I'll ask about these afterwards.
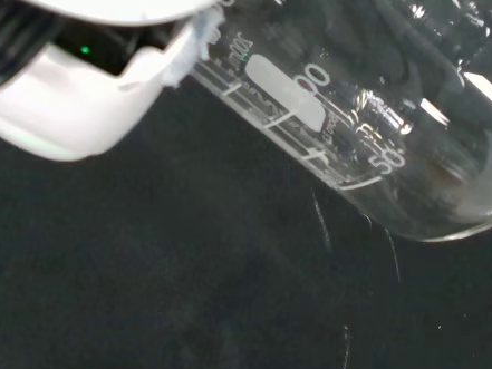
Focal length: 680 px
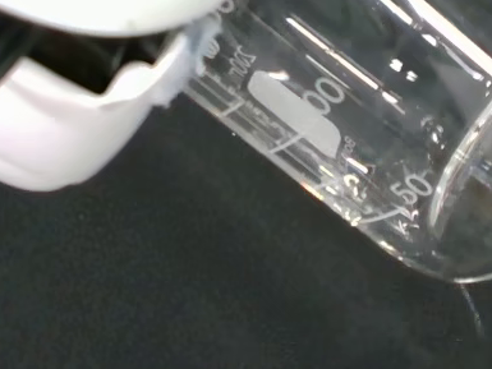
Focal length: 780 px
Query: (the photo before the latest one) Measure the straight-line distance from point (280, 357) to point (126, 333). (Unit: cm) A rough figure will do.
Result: It comes to 7 cm.
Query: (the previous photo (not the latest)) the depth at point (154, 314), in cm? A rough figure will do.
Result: It's roughly 27 cm from the lens.
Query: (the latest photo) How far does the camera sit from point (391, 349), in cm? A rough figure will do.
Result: Around 26 cm.
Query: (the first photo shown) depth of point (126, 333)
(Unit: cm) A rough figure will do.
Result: Around 27 cm.
